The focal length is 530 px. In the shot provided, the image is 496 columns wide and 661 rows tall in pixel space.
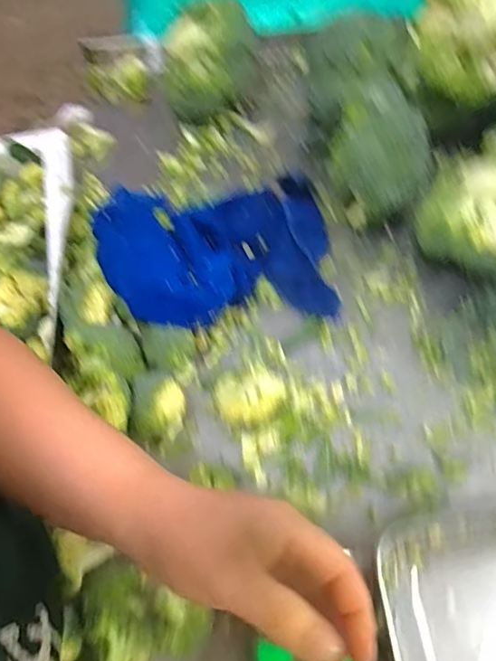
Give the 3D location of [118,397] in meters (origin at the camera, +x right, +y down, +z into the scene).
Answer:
(-0.106, 0.055, 0.423)

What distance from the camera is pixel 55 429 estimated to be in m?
0.281

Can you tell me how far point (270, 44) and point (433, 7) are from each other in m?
0.244

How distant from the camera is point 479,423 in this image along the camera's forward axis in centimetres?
48.5

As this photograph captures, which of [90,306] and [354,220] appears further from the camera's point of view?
[354,220]

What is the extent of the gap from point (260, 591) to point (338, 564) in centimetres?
4.6

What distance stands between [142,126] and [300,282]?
338 millimetres

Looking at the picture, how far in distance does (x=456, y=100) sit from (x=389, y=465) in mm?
358

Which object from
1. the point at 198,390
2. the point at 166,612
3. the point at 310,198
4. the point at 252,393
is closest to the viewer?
the point at 166,612

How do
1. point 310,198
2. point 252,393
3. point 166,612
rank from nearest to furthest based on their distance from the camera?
1. point 166,612
2. point 252,393
3. point 310,198

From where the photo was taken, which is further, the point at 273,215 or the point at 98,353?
the point at 273,215

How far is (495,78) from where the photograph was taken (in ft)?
1.675

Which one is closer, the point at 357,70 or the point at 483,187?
the point at 483,187

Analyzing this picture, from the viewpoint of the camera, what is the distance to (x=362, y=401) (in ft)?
1.639

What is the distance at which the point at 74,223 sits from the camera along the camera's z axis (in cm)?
58.1

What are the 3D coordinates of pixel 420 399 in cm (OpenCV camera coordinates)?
(16.5, 6.6, 50.3)

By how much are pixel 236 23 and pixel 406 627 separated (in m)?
0.618

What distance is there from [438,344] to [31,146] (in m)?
0.583

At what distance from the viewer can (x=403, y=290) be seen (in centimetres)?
55.0

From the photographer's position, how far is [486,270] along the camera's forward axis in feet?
1.646

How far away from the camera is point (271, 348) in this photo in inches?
20.50

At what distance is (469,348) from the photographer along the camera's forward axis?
1.690 ft

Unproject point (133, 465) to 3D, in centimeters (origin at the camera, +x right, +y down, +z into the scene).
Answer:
(-6.2, 7.3, 27.6)
